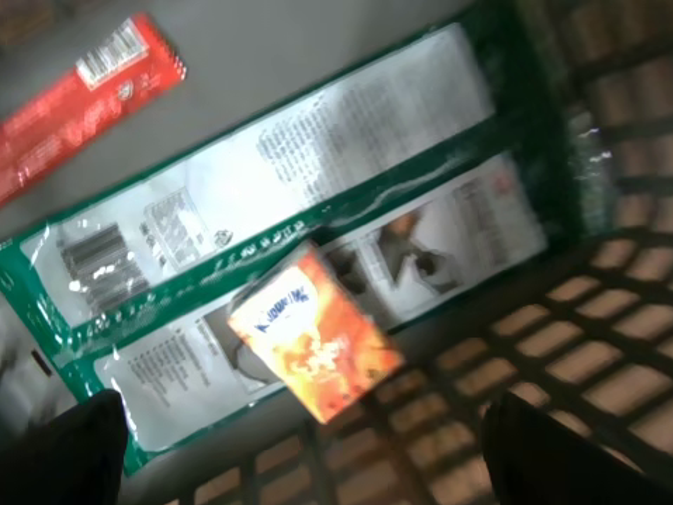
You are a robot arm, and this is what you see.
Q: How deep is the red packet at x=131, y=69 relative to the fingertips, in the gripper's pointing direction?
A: About 6.2 inches, forward only.
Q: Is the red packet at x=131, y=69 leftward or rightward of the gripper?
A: My answer: left.
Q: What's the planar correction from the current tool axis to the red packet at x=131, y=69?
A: Go 3.1 inches to the left and 2.2 inches up.
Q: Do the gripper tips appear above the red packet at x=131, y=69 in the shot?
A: No.
